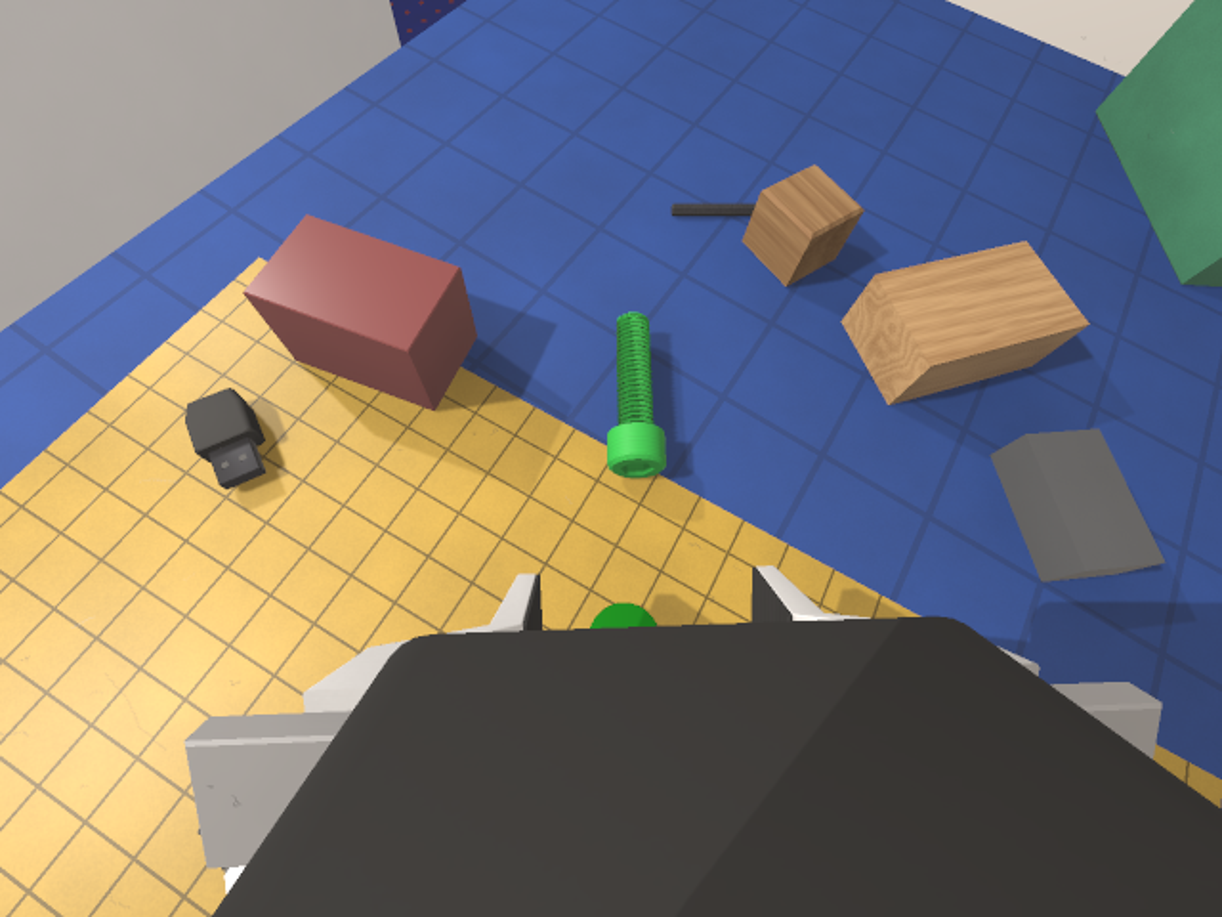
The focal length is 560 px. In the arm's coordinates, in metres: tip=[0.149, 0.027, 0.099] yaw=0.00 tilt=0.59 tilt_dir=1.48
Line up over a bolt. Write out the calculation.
Bolt: pixel (634, 405)
Where the gripper would land: (628, 630)
Error right in the image ≈ 0.003 m
Error up in the image ≈ 0.068 m
Image right, in the arm's axes = (cos(yaw), sin(yaw)) = (cos(0.00), sin(0.00)) = (1.000, 0.000)
Image up, in the arm's axes = (-sin(yaw), cos(yaw)) = (0.000, 1.000)
Move = error right × image right + error up × image up = 0.003 × (1.000, 0.000) + 0.068 × (0.000, 1.000) = (0.003, 0.068) m
Goal = tip + move = (0.149, 0.027) + (0.003, 0.068) = (0.152, 0.095) m
Length of the move = √(0.003² + 0.068²) = 0.068 m
Lined up before moving (within 0.02 m)? 0.068 ≥ 0.02, so no
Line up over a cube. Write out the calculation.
Cube: pixel (800, 224)
Where the gripper would land: (628, 630)
Error right in the image ≈ 0.065 m
Error up in the image ≈ 0.136 m
Image right, in the arm's axes = (cos(yaw), sin(yaw)) = (cos(0.00), sin(0.00)) = (1.000, 0.000)
Image up, in the arm's axes = (-sin(yaw), cos(yaw)) = (0.000, 1.000)
Move = error right × image right + error up × image up = 0.065 × (1.000, 0.000) + 0.136 × (0.000, 1.000) = (0.065, 0.136) m
Goal = tip + move = (0.149, 0.027) + (0.065, 0.136) = (0.214, 0.163) m
Length of the move = √(0.065² + 0.136²) = 0.151 m
Lined up before moving (within 0.02 m)? 0.151 ≥ 0.02, so no
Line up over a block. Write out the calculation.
Block: pixel (367, 310)
Where the gripper would land: (628, 630)
Error right in the image ≈ -0.076 m
Error up in the image ≈ 0.087 m
Image right, in the arm's axes = (cos(yaw), sin(yaw)) = (cos(0.00), sin(0.00)) = (1.000, 0.000)
Image up, in the arm's axes = (-sin(yaw), cos(yaw)) = (0.000, 1.000)
Move = error right × image right + error up × image up = -0.076 × (1.000, 0.000) + 0.087 × (0.000, 1.000) = (-0.076, 0.087) m
Goal = tip + move = (0.149, 0.027) + (-0.076, 0.087) = (0.073, 0.114) m
Length of the move = √((-0.076)² + 0.087²) = 0.116 m
Lined up before moving (within 0.02 m)? 0.116 ≥ 0.02, so no
